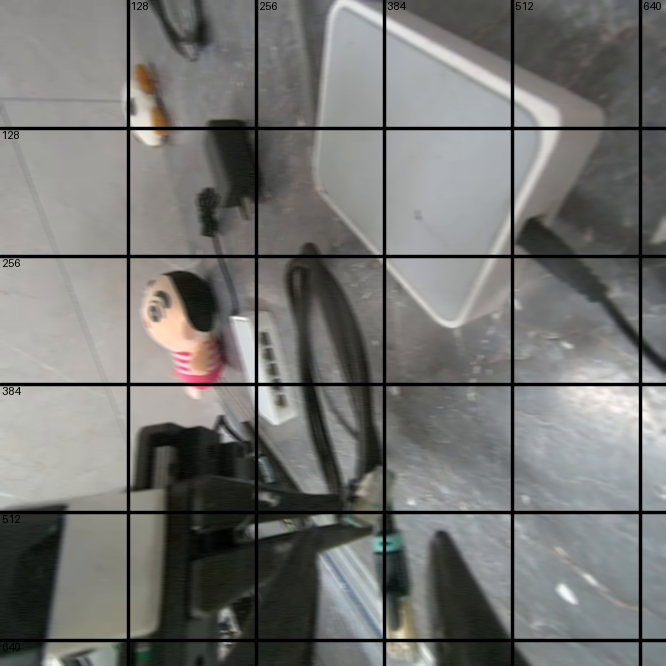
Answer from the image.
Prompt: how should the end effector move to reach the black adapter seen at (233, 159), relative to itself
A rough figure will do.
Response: I'd say 10 centimeters left, 7 centimeters up and 24 centimeters forward.

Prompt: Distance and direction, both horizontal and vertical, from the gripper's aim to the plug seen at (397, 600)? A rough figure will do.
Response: Move 1 centimeter right and 6 centimeters down.

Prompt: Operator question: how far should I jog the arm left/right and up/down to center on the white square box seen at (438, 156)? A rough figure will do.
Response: 2 centimeters right and 8 centimeters up should do it.

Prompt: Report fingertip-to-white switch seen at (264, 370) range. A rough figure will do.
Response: The fingertips are 28 centimeters from the white switch seen at (264, 370).

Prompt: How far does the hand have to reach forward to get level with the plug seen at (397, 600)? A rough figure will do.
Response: Roughly 2 centimeters ahead of the tips.

